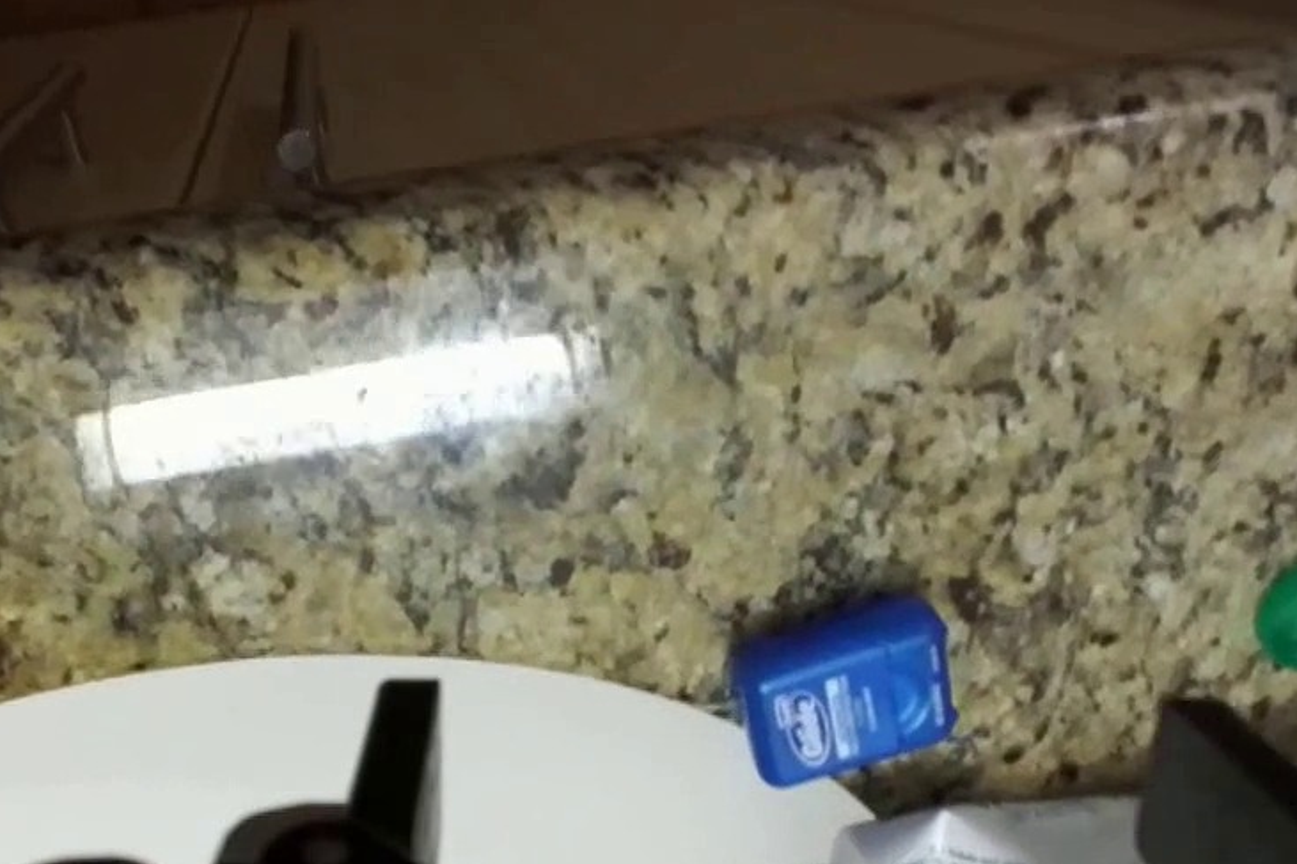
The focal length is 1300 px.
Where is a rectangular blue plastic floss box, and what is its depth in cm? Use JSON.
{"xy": [838, 682], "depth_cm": 31.6}
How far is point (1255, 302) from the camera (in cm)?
30.1
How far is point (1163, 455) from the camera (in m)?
0.318
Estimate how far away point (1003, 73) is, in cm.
28.5
